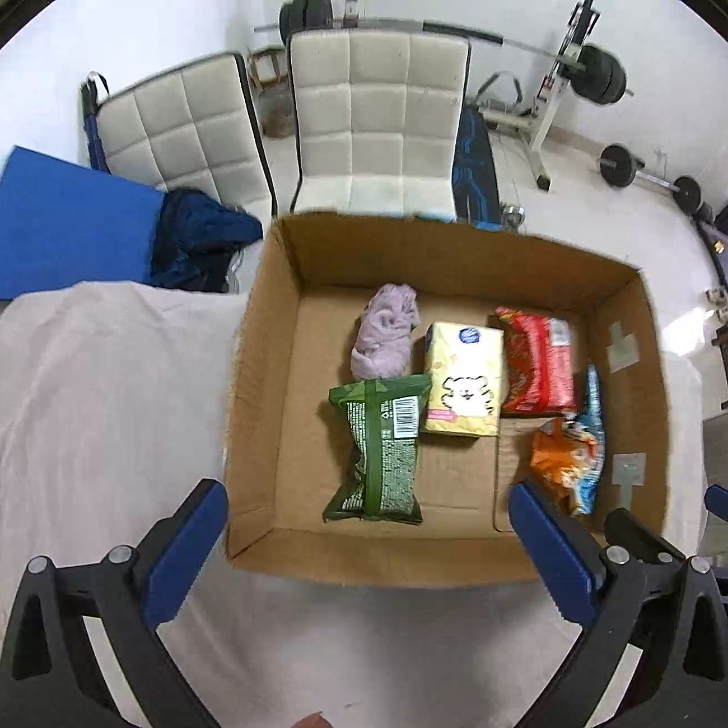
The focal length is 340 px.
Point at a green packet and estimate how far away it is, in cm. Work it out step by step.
Position in the image: (381, 410)
Opposite edges: (373, 520), (380, 379)
Apparent size = √((380 - 373)² + (520 - 379)²) = 141 px
Physical size ≈ 11.1 cm
Distance from the camera = focal length · physical size / apparent size = 340 · 11.1 / 141 = 26.8 cm
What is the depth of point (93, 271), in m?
0.50
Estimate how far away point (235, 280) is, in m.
0.69
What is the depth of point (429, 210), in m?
0.76
